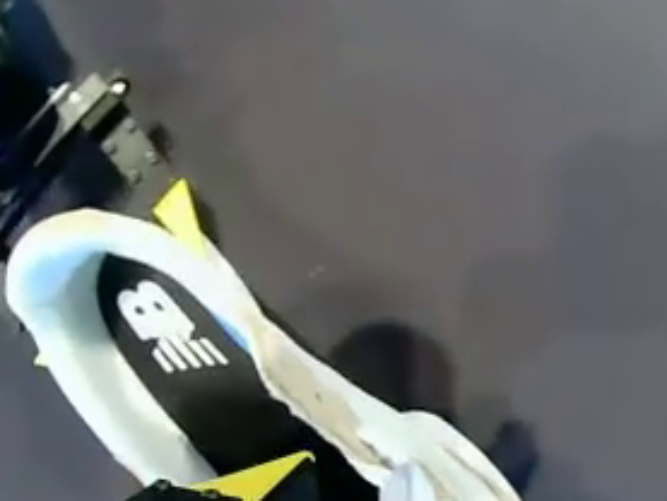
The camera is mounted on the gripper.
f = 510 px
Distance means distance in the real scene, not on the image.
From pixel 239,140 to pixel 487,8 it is 0.181 metres.
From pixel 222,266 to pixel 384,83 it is 0.140 metres.
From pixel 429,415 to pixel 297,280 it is 0.099 metres.
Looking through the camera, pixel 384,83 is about 0.293 metres away.
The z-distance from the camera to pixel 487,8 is 0.302 metres.
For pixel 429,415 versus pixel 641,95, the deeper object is pixel 641,95.
